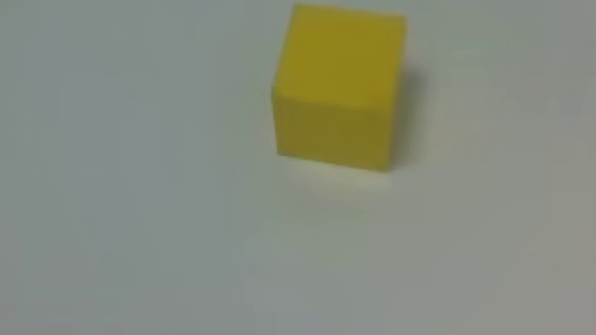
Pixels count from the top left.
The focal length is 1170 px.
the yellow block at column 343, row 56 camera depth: 39.2 cm
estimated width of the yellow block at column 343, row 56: 4.0 cm
